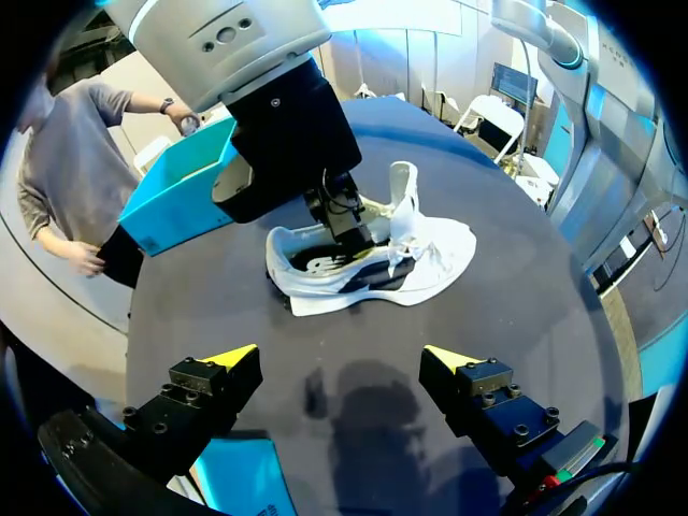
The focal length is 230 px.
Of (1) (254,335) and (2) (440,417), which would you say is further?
(1) (254,335)

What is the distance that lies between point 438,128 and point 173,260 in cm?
83.9

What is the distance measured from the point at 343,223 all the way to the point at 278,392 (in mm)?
234

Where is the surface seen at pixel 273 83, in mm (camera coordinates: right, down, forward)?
(-34, -90, 84)

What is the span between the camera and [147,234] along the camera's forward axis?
0.37 metres

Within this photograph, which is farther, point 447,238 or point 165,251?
point 165,251

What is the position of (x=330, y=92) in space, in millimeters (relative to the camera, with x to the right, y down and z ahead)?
(-6, -92, 98)

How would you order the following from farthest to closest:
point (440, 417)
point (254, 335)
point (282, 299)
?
point (282, 299) → point (254, 335) → point (440, 417)

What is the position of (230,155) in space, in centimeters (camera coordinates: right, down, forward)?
(-22.7, -21.9, 38.5)

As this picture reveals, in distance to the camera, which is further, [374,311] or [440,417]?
[374,311]

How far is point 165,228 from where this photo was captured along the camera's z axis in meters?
0.38

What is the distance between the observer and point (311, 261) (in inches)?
12.01

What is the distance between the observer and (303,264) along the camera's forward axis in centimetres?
30.4

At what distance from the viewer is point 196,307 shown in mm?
332

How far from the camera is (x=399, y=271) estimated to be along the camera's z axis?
29.1 centimetres

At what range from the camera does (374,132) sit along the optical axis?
1.976 ft

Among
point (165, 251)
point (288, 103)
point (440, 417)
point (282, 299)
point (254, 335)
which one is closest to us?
point (288, 103)

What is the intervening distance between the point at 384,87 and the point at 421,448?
2418 millimetres

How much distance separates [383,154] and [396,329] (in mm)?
434

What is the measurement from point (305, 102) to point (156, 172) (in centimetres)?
67.5

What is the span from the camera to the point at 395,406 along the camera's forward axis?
0.23 m

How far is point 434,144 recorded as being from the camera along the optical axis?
540 millimetres

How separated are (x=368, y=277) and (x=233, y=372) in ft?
0.76
